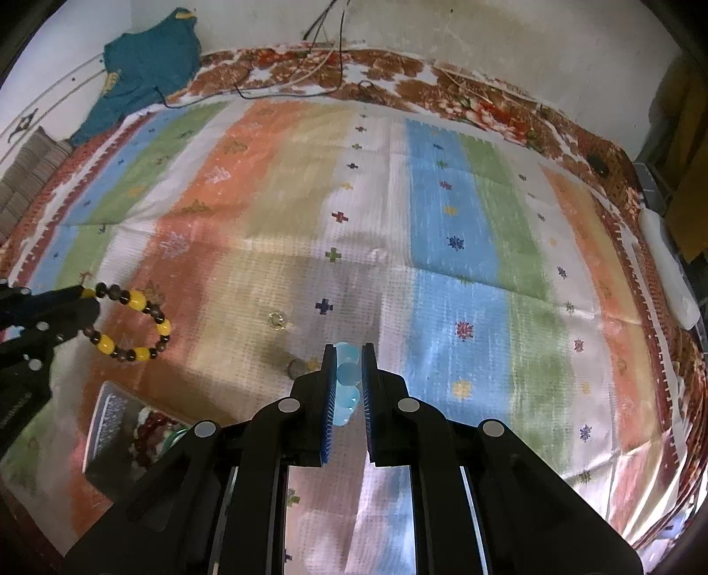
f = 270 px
Query: Length of the straight line joining the surface at (x=416, y=334) and the surface at (x=384, y=472)?
Result: 0.127 m
Query: Let me know the depth of the surface at (x=416, y=334).
Result: 0.244 m
Query: Distance, the surface at (x=389, y=175) to the surface at (x=278, y=312)?
Result: 0.245 m
Query: Is the surface at (x=278, y=312) out past 0.3 m from the camera? Answer yes or no.
Result: no
Query: How far is it from the surface at (x=553, y=381) over to the surface at (x=339, y=305)?
Result: 0.256 m
Query: Seen from the camera, which is farther off, the surface at (x=480, y=352) or the surface at (x=384, y=472)?
Result: the surface at (x=480, y=352)
